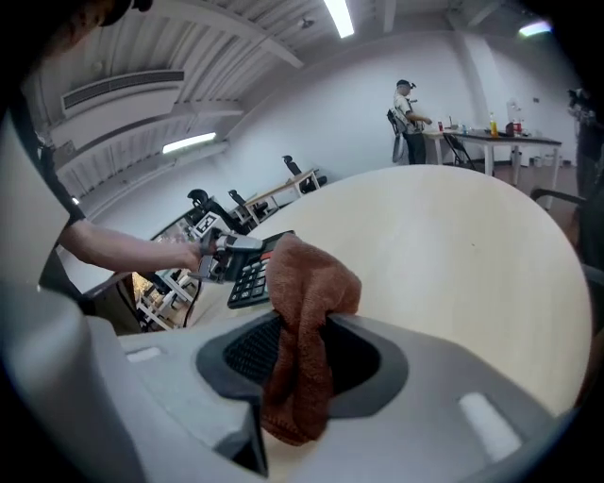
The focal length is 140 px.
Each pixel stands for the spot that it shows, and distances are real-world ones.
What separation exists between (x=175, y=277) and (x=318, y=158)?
391.7 centimetres

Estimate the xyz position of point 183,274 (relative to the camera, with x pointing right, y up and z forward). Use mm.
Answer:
(-3083, -865, 2975)

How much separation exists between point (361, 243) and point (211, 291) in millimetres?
443

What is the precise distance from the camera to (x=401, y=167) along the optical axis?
546mm

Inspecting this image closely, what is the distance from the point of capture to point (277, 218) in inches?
26.30

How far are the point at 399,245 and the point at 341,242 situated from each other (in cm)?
12.2

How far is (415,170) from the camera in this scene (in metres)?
0.457

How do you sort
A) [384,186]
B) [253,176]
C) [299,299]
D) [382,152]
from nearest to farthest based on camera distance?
[299,299]
[384,186]
[382,152]
[253,176]

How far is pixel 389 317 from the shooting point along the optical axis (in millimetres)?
153

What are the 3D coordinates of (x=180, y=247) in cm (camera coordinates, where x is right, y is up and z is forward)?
(-29.0, -1.7, 27.5)

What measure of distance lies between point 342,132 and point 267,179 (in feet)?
7.458

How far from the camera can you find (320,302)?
0.085 metres

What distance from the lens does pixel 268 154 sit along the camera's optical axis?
10.637 ft

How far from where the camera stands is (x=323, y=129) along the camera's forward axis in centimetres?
245.3

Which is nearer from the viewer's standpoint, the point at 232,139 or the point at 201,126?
the point at 201,126

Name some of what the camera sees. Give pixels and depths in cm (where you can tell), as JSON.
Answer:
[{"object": "calculator", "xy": [247, 275], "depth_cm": 23.2}, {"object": "cloth", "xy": [304, 302]}]

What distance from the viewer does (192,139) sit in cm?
203.1

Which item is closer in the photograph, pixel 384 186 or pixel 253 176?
pixel 384 186
